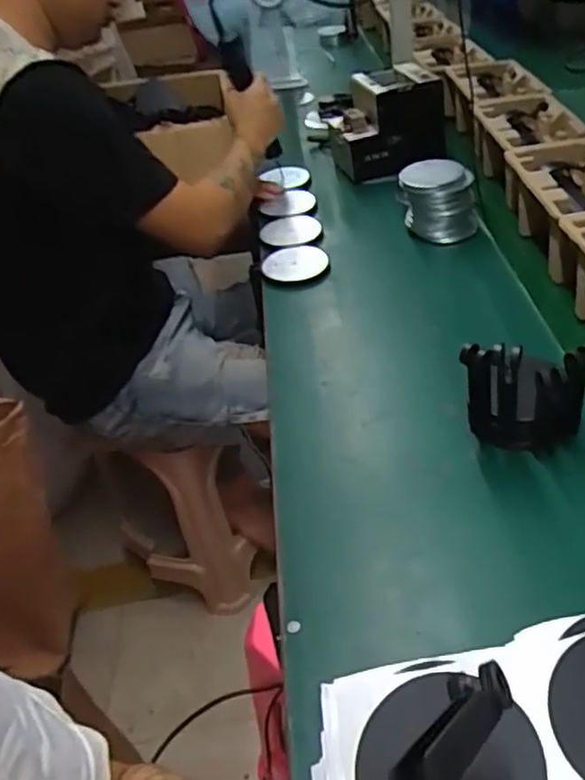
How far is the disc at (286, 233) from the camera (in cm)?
106.5
